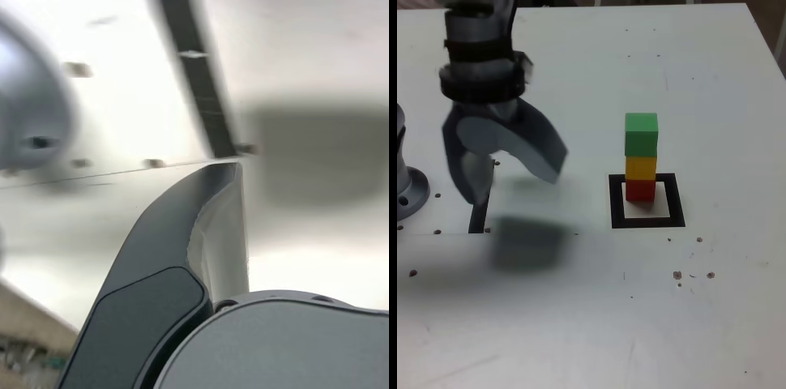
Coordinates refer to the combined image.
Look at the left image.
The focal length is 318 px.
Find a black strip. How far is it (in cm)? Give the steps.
Position in the image: (201, 77)
Opposite edges: (187, 82), (212, 73)
Size in pixels = sqrt((212 - 187)**2 + (82 - 73)**2) = 27 px
True size ~ 1.4 cm
Distance = focal length * true size / size in pixels = 318 * 1.4 / 27 = 16.5 cm
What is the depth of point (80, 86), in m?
0.172
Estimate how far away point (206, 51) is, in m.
0.156
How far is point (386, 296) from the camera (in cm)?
33.2
